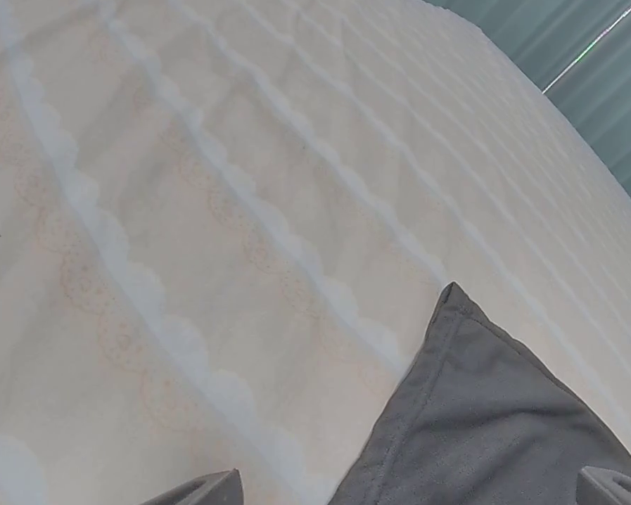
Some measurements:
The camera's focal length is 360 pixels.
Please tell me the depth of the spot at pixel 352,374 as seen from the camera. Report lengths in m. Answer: roughly 0.168 m
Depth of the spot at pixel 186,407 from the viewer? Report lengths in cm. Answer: roughly 13.2 cm
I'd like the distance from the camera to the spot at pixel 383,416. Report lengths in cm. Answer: roughly 15.8 cm
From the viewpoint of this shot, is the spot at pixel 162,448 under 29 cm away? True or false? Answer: true
